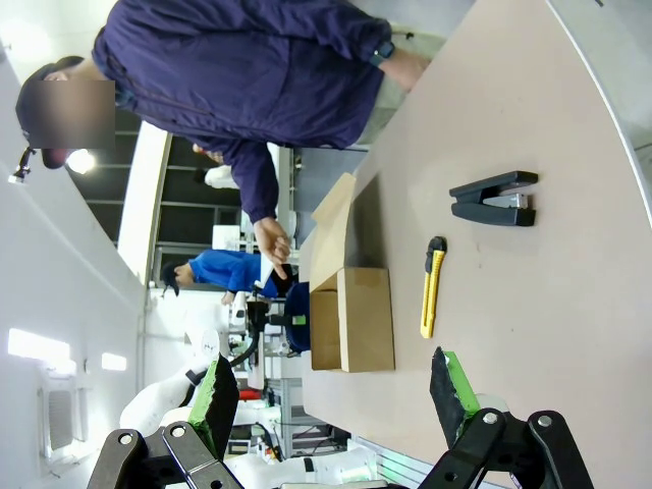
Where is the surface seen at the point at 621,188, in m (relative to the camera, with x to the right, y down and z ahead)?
(0.246, -0.054, 0.235)

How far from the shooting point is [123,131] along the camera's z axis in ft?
21.270

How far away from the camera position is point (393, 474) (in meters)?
0.845

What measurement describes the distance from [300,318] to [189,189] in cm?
615.2

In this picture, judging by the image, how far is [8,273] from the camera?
1817mm

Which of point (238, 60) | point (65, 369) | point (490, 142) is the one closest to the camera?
point (490, 142)

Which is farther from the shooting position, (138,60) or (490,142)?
(138,60)

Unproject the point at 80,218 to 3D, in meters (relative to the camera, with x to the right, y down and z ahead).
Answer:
(-2.400, -0.350, 3.073)

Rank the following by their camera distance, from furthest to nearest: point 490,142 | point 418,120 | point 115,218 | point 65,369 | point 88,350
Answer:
point 115,218, point 88,350, point 65,369, point 418,120, point 490,142

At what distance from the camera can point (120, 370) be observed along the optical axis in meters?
4.202

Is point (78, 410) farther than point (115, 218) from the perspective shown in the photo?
No

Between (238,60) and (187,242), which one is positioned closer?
(238,60)

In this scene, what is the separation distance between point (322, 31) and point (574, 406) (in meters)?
0.688

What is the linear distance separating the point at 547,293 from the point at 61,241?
344.2 cm

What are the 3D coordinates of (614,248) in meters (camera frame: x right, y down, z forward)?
(0.242, -0.005, 0.245)

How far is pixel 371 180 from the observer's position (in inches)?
30.19

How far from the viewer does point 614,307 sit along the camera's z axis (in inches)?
9.48

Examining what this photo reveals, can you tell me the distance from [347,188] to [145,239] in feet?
20.371

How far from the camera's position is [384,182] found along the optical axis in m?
0.700

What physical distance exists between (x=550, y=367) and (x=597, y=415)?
0.074 meters

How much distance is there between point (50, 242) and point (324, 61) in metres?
2.873

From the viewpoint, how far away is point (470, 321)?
43.8 centimetres

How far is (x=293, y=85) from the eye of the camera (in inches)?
27.49
